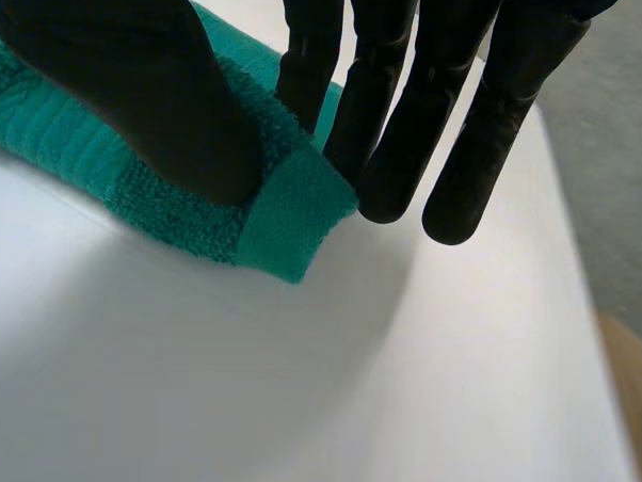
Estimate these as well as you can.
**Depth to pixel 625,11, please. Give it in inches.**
The depth is 19.1 inches.

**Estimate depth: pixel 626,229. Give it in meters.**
Roughly 0.644 meters.

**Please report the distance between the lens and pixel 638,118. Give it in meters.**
Its depth is about 0.547 meters.

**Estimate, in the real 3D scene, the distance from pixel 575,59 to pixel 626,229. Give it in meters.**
Around 0.286 meters, point to point.

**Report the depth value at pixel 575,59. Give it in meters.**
About 0.527 meters from the camera.

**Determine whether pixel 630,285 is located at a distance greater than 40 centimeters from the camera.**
Yes

